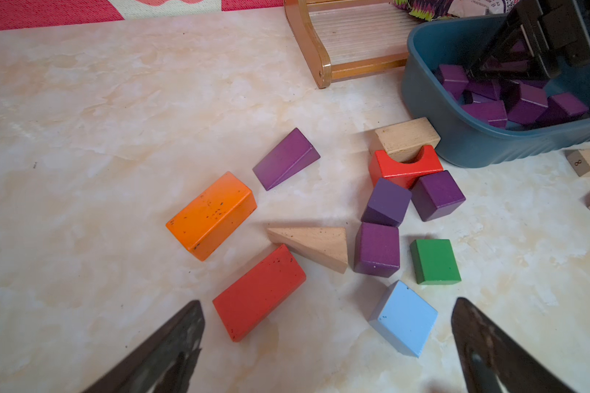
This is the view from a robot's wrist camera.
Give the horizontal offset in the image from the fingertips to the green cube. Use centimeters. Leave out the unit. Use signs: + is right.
8.6

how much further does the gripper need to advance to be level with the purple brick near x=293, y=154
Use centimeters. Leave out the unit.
15.1

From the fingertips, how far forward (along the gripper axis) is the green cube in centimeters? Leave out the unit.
8.4

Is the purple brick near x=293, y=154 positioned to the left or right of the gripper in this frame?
left

